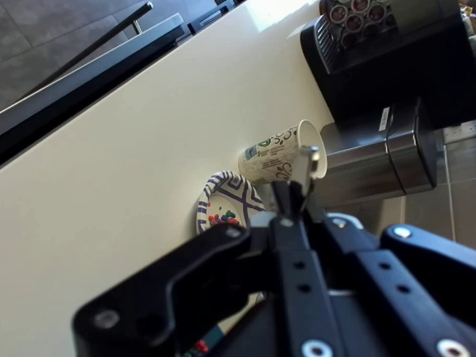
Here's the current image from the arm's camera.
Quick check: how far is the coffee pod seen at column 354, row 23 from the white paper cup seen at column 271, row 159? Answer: They're about 28.4 inches apart.
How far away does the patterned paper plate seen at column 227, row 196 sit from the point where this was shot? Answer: 21.0 inches or so.
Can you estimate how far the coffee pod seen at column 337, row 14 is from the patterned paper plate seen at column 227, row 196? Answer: 31.1 inches
